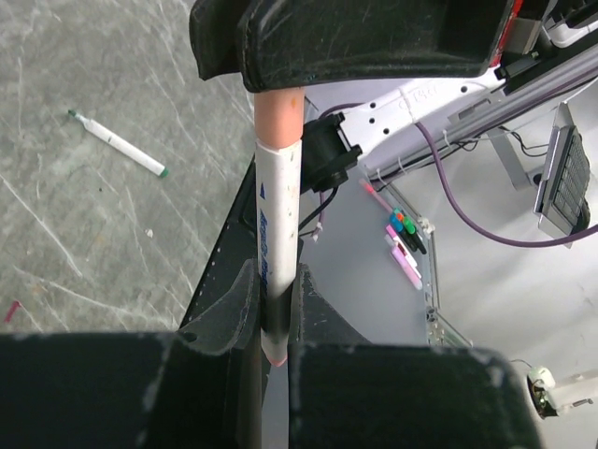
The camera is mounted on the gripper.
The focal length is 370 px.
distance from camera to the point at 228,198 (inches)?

19 in

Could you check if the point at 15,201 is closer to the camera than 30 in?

yes

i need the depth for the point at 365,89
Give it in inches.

28 in

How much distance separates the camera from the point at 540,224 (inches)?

22 in

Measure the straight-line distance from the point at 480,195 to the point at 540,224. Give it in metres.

0.45 m

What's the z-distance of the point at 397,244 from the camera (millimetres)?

788 mm

